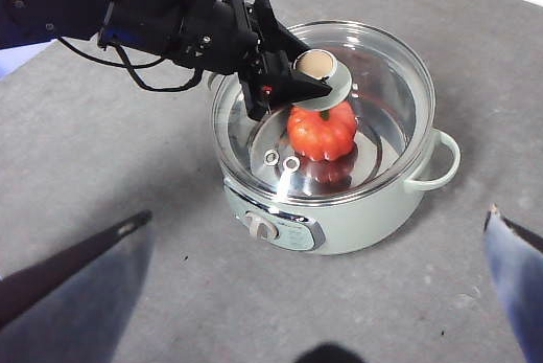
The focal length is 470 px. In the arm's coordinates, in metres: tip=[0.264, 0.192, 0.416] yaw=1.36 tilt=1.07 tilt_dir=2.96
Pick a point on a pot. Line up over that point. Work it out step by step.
Pot: at (376, 208)
Spot straight below the gripper: below the picture
Offset right in the picture ≈ 0.041 m
Offset up in the picture ≈ 0.172 m
Picture right, in the arm's axes = (cos(yaw), sin(yaw)) = (cos(1.36), sin(1.36)) = (0.209, 0.978)
Picture up, in the arm's axes = (-sin(yaw), cos(yaw)) = (-0.978, 0.209)
Move = offset right × picture right + offset up × picture up = 0.041 × (0.209, 0.978) + 0.172 × (-0.978, 0.209) = (-0.160, 0.076) m
Target = tip + move = (0.264, 0.192) + (-0.160, 0.076) = (0.104, 0.268) m
Length of the move = √((-0.160)² + 0.076²) = 0.177 m
Lined up already (within 0.02 m)? 0.177 ≥ 0.02, so no
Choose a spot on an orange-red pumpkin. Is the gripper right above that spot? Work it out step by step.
Orange-red pumpkin: at (323, 133)
Spot straight below the gripper: below the picture
Offset right in the picture ≈ -0.011 m
Offset up in the picture ≈ 0.266 m
Picture right, in the arm's axes = (cos(yaw), sin(yaw)) = (cos(1.36), sin(1.36)) = (0.209, 0.978)
Picture up, in the arm's axes = (-sin(yaw), cos(yaw)) = (-0.978, 0.209)
Move = offset right × picture right + offset up × picture up = -0.011 × (0.209, 0.978) + 0.266 × (-0.978, 0.209) = (-0.262, 0.045) m
Target = tip + move = (0.264, 0.192) + (-0.262, 0.045) = (0.002, 0.237) m
Length of the move = √((-0.262)² + 0.045²) = 0.266 m
Lined up (within 0.02 m)? 0.266 ≥ 0.02, so no
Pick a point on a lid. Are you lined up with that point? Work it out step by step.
Lid: at (392, 92)
Spot straight below the gripper: below the picture
Offset right in the picture ≈ 0.072 m
Offset up in the picture ≈ 0.333 m
Picture right, in the arm's axes = (cos(yaw), sin(yaw)) = (cos(1.36), sin(1.36)) = (0.209, 0.978)
Picture up, in the arm's axes = (-sin(yaw), cos(yaw)) = (-0.978, 0.209)
Move = offset right × picture right + offset up × picture up = 0.072 × (0.209, 0.978) + 0.333 × (-0.978, 0.209) = (-0.311, 0.140) m
Target = tip + move = (0.264, 0.192) + (-0.311, 0.140) = (-0.047, 0.332) m
Length of the move = √((-0.311)² + 0.140²) = 0.341 m
Lined up (within 0.02 m)? 0.341 ≥ 0.02, so no
